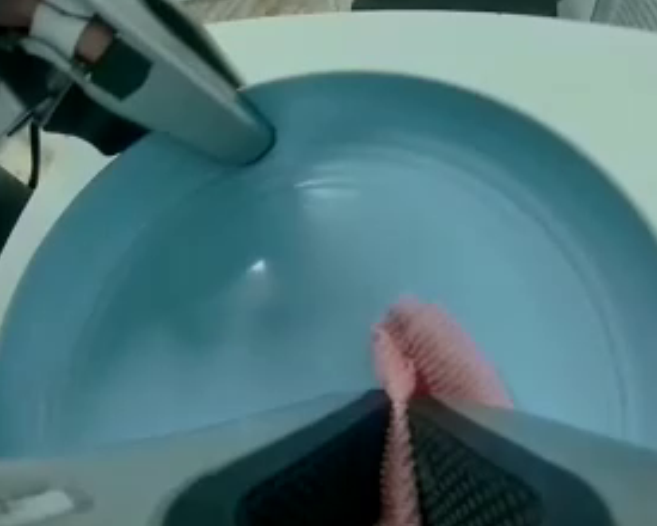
Estimate the distance from the camera to the surface at (311, 247).
A: 15.3 cm
B: 9.0 cm
C: 5.2 cm
A: 15.3 cm
The surface at (402, 139) vs the surface at (553, 352): how much deeper into the scene is the first?
A: 3.2 cm
B: 7.0 cm
A: 3.2 cm
Measure the surface at (576, 166) to the surface at (168, 374), straight line.
A: 3.2 cm
B: 18.1 cm
C: 10.1 cm
D: 5.6 cm
B: 18.1 cm
In this picture, how far from the camera is the surface at (168, 374)?
A: 26.3 cm
B: 9.1 cm
C: 44.7 cm
D: 15.5 cm
D: 15.5 cm
depth of the surface at (576, 166)
A: 2.3 cm
B: 10.0 cm
C: 1.1 cm
D: 4.7 cm
B: 10.0 cm
Tell me how far into the scene the surface at (464, 178) sits, measured from the camera.
A: 12.9 cm
B: 4.2 cm
C: 6.1 cm
D: 8.9 cm
A: 12.9 cm
In this picture, how far from the camera is the surface at (134, 37)?
A: 10.6 cm
B: 25.2 cm
C: 16.3 cm
A: 10.6 cm
